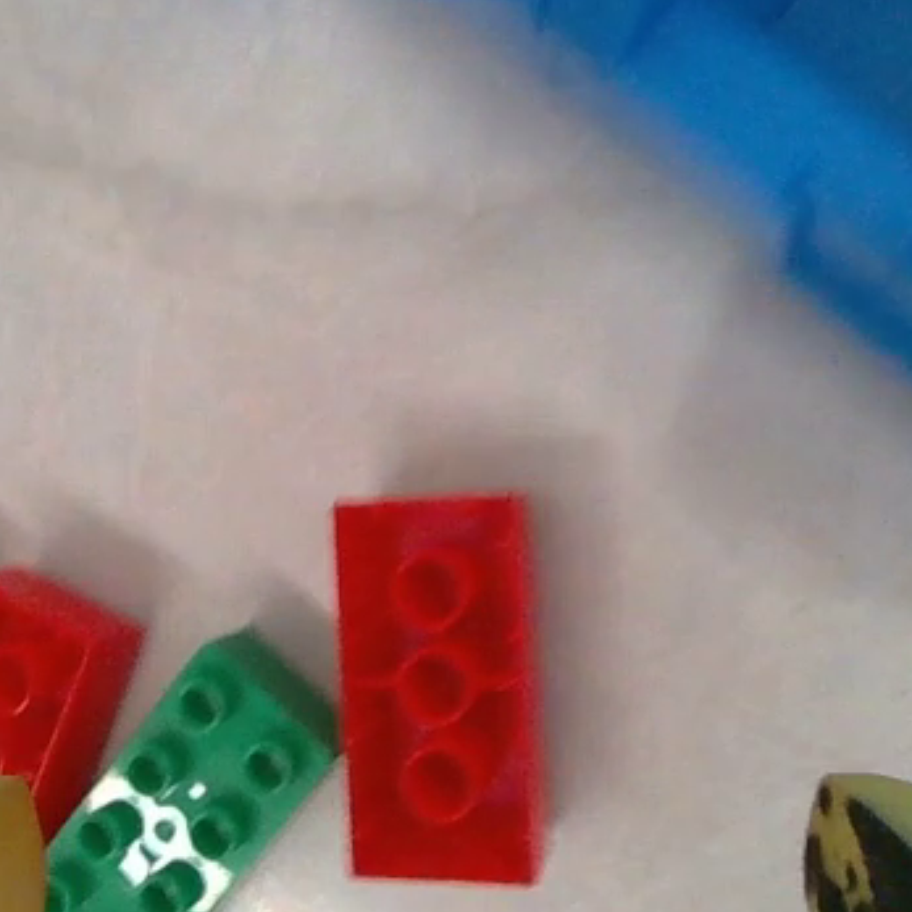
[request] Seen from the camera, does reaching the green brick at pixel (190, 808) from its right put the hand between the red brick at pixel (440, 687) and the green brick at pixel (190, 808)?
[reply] Yes
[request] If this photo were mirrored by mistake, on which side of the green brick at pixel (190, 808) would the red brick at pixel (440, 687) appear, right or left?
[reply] Left
